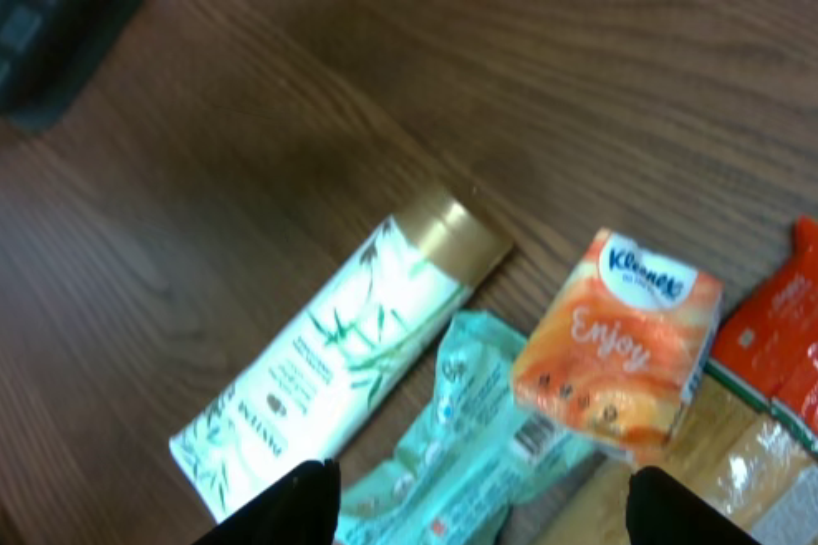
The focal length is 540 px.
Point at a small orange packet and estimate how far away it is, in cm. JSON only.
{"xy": [610, 363], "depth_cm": 18.9}
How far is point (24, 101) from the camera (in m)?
0.36
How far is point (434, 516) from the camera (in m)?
0.21
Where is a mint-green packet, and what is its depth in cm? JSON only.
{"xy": [484, 454], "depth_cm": 21.2}
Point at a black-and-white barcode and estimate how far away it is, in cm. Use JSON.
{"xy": [537, 438], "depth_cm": 21.0}
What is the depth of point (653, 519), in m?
0.08
